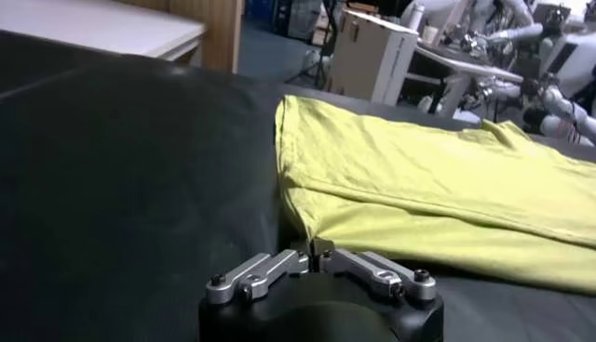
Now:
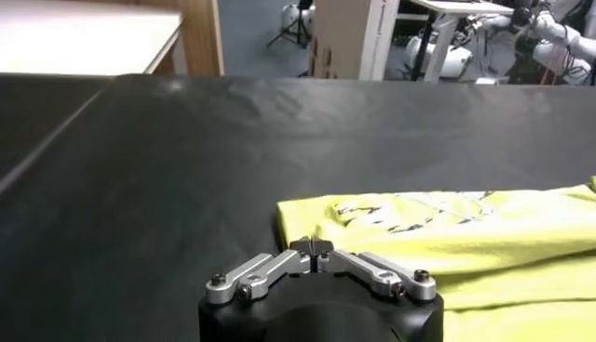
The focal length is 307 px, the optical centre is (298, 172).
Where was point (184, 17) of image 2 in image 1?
[207, 30]
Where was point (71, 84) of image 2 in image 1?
[75, 51]
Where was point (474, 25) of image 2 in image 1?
[485, 91]
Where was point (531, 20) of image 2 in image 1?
[540, 93]
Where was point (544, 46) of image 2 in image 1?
[551, 119]
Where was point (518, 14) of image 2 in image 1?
[527, 85]
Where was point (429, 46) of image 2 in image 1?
[440, 106]
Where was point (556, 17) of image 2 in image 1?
[565, 94]
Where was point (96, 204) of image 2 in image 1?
[53, 147]
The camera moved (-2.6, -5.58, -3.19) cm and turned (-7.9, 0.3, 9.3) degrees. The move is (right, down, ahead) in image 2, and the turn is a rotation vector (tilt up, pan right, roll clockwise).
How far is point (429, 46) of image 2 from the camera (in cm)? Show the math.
Match in image 1: (440, 106)
Lens distortion: small
Without the rotation = (440, 106) rotated by (7.9, -0.3, -9.3) degrees = (428, 37)
Parallax in y = 37 - 46 = -9 px, too small to triangulate
Estimated depth ≈ 271.2 cm
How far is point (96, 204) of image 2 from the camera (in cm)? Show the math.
Match in image 1: (53, 147)
Lens distortion: small
Without the rotation = (53, 147) rotated by (7.9, -0.3, -9.3) degrees = (43, 145)
Parallax in y = 145 - 204 = -59 px
Pixels from centre = 145 - 172 = -27 px
Depth = (focal length * move down - pixels from centre * move ahead) / parallax = (307 * (-5.58) - (-27) * (-3.19)) / (-59) = (-1713.06 - 86.13) / (-59) = -1799.19 / (-59) = 30.5 cm
